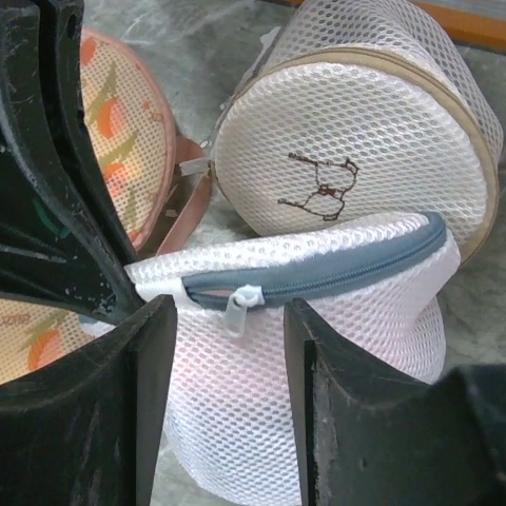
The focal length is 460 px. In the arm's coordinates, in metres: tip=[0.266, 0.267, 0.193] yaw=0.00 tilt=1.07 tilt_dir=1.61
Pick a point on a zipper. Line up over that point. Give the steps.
Zipper: pixel (329, 274)
Where the gripper would land: (234, 311)
Offset right in the image ≈ 0.034 m
Offset up in the image ≈ 0.012 m
Image right, in the arm's axes = (cos(yaw), sin(yaw)) = (cos(0.00), sin(0.00)) = (1.000, 0.000)
Image up, in the arm's axes = (-sin(yaw), cos(yaw)) = (0.000, 1.000)
Move = offset right × image right + offset up × image up = 0.034 × (1.000, 0.000) + 0.012 × (0.000, 1.000) = (0.034, 0.012) m
Target = tip + move = (0.266, 0.267) + (0.034, 0.012) = (0.300, 0.279) m
Distance to move = √(0.034² + 0.012²) = 0.036 m
Lined up to begin with (within 0.02 m)? 0.036 ≥ 0.02, so no
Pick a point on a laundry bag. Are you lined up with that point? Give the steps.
Laundry bag: pixel (361, 132)
Where the gripper would land: (234, 311)
Offset right in the image ≈ 0.057 m
Offset up in the image ≈ 0.090 m
Image right, in the arm's axes = (cos(yaw), sin(yaw)) = (cos(0.00), sin(0.00)) = (1.000, 0.000)
Image up, in the arm's axes = (-sin(yaw), cos(yaw)) = (0.000, 1.000)
Move = offset right × image right + offset up × image up = 0.057 × (1.000, 0.000) + 0.090 × (0.000, 1.000) = (0.057, 0.090) m
Target = tip + move = (0.266, 0.267) + (0.057, 0.090) = (0.323, 0.357) m
Distance to move = √(0.057² + 0.090²) = 0.107 m
Lined up (within 0.02 m)? 0.107 ≥ 0.02, so no
